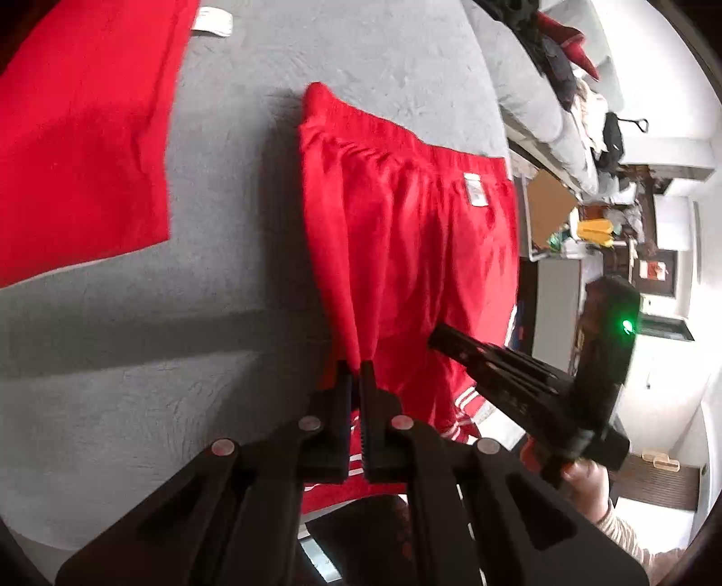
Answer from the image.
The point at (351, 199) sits 14 cm from the camera.
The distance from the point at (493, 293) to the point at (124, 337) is 28 cm.
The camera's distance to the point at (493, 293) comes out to 24 cm.
